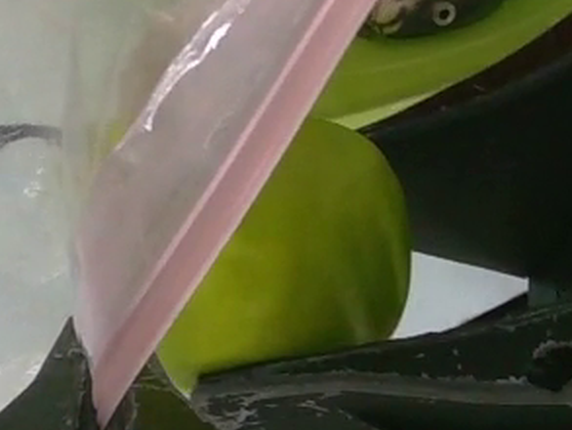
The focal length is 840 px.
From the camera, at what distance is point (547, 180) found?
226mm

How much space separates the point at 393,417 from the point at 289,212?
1.77 inches

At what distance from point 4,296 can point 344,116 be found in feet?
0.496

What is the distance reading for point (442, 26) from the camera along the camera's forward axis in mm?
403

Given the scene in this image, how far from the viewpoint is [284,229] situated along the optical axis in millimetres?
175

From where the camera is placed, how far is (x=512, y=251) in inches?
9.51

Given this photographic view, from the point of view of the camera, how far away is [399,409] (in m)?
0.166

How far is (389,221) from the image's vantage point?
193mm

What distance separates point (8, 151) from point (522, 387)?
22.8 centimetres

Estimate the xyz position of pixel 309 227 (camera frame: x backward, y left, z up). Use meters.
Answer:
(-0.177, -0.004, -0.003)

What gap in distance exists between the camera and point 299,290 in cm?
17.5

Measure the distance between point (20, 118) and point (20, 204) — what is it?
3.4 cm

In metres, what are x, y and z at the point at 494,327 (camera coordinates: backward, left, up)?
(-0.159, -0.036, -0.020)

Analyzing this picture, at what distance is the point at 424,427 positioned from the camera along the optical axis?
169 mm

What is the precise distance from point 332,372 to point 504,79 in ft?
0.292

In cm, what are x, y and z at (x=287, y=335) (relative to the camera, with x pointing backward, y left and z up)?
(-17.5, 0.0, -2.5)

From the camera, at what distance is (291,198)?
177 mm
